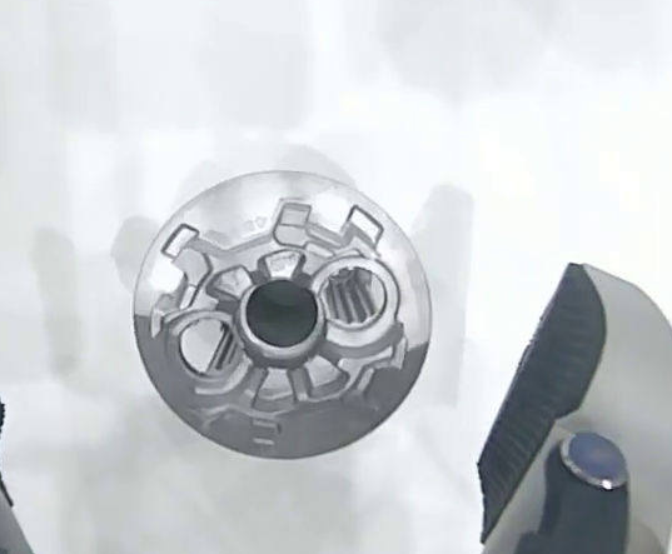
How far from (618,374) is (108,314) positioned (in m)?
0.140

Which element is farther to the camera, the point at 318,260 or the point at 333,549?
the point at 333,549

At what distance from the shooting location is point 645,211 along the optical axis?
17.4 centimetres

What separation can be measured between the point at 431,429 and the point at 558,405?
0.100 metres

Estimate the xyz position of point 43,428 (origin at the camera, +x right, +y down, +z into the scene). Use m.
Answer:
(-0.092, 0.050, 0.183)

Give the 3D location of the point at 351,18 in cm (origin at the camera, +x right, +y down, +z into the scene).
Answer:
(0.4, -6.8, 16.1)

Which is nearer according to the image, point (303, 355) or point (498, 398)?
point (303, 355)

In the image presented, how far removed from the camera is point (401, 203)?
172mm

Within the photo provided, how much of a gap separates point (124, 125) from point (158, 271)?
0.223ft

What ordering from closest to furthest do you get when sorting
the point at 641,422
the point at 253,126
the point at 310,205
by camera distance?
1. the point at 641,422
2. the point at 310,205
3. the point at 253,126

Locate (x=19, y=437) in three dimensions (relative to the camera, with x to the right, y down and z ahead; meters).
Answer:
(-0.100, 0.053, 0.184)

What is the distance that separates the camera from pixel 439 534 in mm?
193

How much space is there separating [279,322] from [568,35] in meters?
0.112

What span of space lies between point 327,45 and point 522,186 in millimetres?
67

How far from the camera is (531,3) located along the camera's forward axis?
0.530 feet

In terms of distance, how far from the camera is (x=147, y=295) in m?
0.118

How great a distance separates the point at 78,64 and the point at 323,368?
11.0 centimetres

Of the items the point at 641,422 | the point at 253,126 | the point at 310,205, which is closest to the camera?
the point at 641,422

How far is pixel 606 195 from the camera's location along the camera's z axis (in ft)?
0.567

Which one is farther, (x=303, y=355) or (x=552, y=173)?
(x=552, y=173)

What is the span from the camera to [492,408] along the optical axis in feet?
0.608

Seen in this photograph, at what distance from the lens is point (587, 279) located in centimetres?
10.1

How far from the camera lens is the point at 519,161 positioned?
6.71 inches
